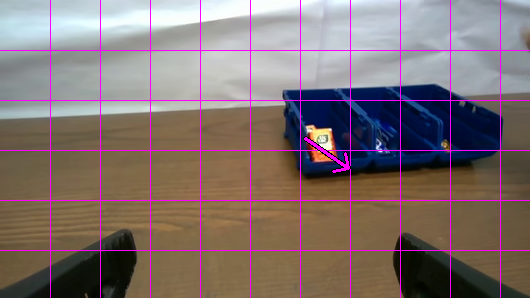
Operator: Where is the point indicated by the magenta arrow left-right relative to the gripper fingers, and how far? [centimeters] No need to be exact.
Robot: right 11
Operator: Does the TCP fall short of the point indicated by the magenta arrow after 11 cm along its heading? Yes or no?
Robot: yes
